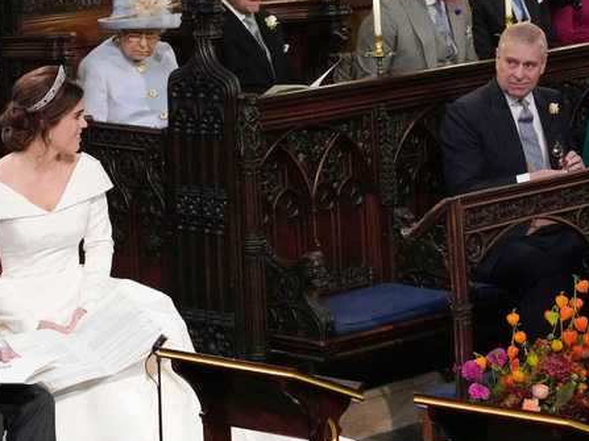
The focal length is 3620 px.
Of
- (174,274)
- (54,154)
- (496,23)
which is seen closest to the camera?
(54,154)

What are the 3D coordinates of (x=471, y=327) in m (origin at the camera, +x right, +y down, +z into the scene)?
(0.60, 0.36, 12.22)

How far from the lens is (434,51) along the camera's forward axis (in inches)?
610

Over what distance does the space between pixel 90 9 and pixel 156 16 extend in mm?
1275

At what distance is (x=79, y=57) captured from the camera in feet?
51.4

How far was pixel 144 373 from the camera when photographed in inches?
433

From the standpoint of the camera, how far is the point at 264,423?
27.5 ft

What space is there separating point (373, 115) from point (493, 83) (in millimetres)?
469

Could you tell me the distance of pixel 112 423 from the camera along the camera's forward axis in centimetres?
1076

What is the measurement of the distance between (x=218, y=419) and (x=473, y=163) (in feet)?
16.6

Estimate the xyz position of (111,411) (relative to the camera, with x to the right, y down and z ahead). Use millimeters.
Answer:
(-545, 569, 10776)

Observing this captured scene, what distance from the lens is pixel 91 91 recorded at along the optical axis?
14.5 meters

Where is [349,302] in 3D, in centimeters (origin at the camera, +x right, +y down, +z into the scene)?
(20, 30, 1322)

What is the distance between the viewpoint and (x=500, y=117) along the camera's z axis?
44.3 ft

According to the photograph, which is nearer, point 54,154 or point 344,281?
point 54,154

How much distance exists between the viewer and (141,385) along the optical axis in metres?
10.9

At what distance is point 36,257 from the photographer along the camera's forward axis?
11.1m

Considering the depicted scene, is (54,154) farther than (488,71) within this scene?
No

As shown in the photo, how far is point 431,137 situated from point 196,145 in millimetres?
1525

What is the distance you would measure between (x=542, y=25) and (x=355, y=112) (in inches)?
156

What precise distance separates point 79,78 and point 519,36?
220cm

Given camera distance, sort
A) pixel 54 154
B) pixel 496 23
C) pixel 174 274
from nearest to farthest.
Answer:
pixel 54 154 < pixel 174 274 < pixel 496 23
